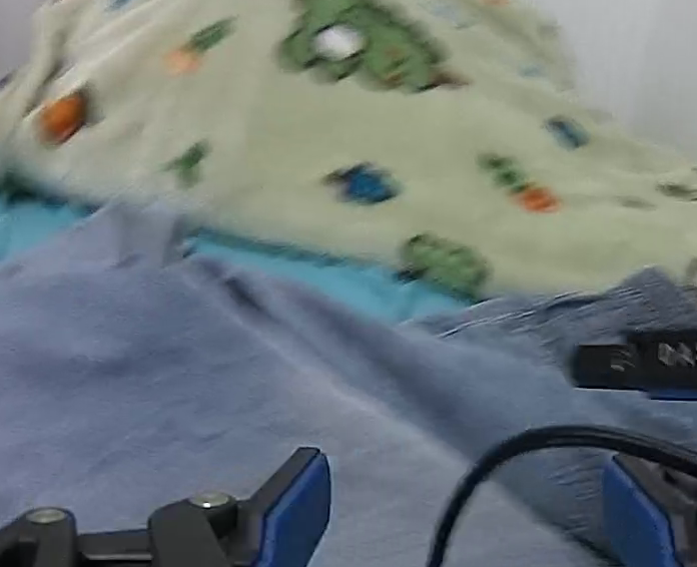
> depth of the spot at pixel (676,16)
(in cm) Answer in a sentence.
The camera is 118.0 centimetres from the spot at pixel (676,16).
> the depth at the spot at pixel (41,429) in cm? Answer in a sentence.
The spot at pixel (41,429) sits about 28.9 centimetres away.
> How far away from the viewer does the spot at pixel (296,118) sit in cm? Answer in a sentence.
The camera is 66.2 centimetres from the spot at pixel (296,118).
> Need depth of the spot at pixel (685,163) from the camera. (in cm) Tell me briefly.
Roughly 86.3 centimetres from the viewpoint.
